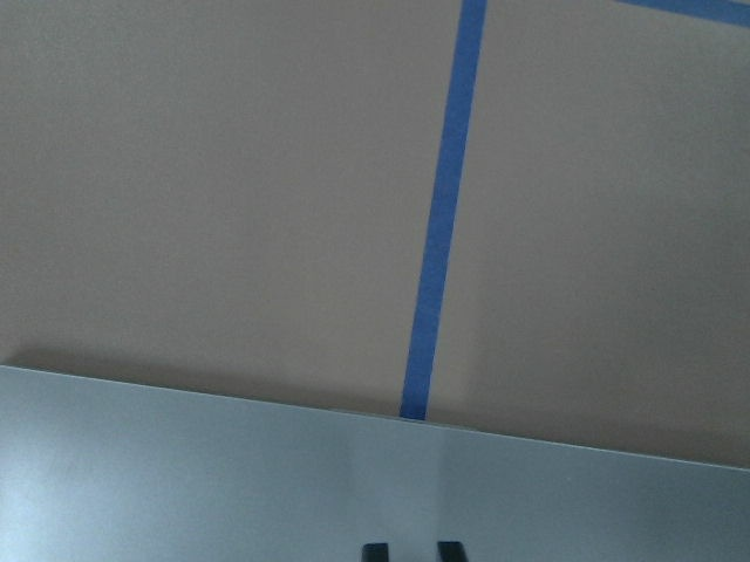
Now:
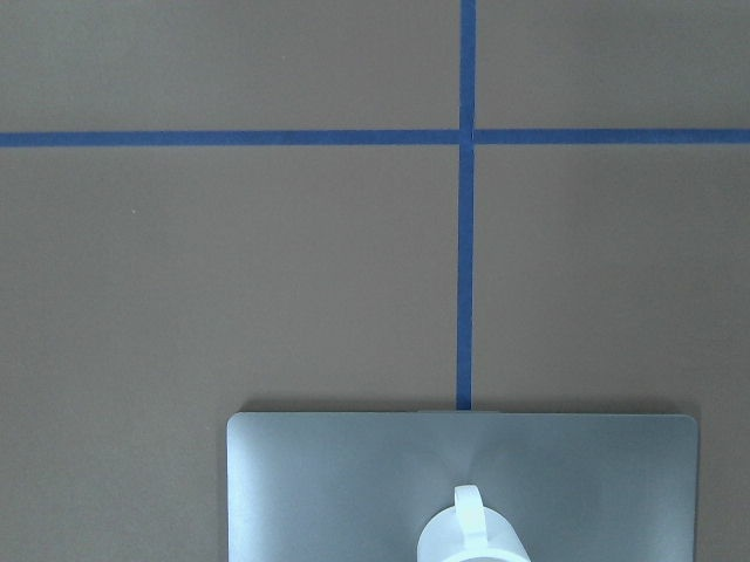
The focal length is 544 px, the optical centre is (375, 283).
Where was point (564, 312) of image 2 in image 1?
[599, 273]
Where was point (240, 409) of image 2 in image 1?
[5, 361]
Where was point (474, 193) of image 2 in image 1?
[478, 57]
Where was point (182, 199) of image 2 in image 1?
out of view
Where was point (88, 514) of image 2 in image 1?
out of view
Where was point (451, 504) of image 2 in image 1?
out of view
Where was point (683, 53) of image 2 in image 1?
out of view
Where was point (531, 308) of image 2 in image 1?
[547, 259]
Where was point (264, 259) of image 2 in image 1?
[105, 102]
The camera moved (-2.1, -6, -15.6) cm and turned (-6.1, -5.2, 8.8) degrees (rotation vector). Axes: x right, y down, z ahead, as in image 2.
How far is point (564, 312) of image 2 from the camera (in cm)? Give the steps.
Match in image 1: (599, 273)
Lens distortion: small
Corrected for the turn = (599, 273) rotated by (6.1, 5.2, -8.8) degrees = (653, 173)
Disparity in y = 173 − 312 = -139 px
Pixels from centre = 173 − 283 = -110 px
Depth = (focal length × move down − pixels from centre × move ahead) / disparity = (544 × (-6) − (-110) × (-15.6)) / (-139) = (-3264 − 1716) / (-139) = -4980 / (-139) = 35.8 cm
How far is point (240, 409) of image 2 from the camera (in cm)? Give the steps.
Match in image 1: (5, 361)
Lens distortion: small
Corrected for the turn = (5, 361) rotated by (6.1, 5.2, -8.8) degrees = (88, 348)
Disparity in x = 88 − 240 = -152 px
Pixels from centre = 88 − 375 = -287 px
Depth = (focal length × move right − pixels from centre × move ahead) / disparity = (544 × (-2.1) − (-287) × (-15.6)) / (-152) = (-1142.4 − 4477.2) / (-152) = -5619.6 / (-152) = 37.0 cm
